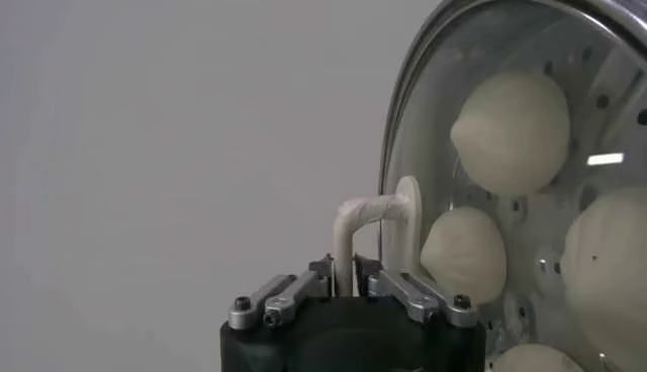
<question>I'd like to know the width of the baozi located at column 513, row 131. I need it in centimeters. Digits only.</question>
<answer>6.7</answer>
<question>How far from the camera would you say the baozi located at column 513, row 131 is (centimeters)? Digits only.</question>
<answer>19.8</answer>
